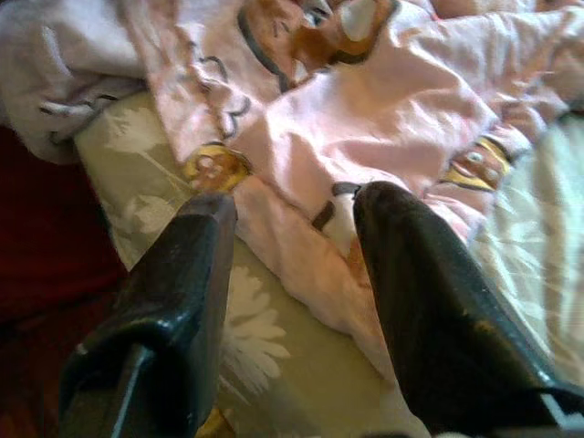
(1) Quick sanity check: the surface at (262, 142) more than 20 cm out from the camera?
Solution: Yes
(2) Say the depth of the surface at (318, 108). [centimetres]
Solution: About 32.0 cm.
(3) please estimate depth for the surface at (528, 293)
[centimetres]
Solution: Around 24.8 cm.
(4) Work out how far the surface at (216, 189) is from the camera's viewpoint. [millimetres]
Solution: About 289 mm from the camera.
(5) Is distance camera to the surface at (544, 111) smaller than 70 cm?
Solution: Yes
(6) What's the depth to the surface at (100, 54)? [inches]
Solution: I'd estimate 14.1 in.
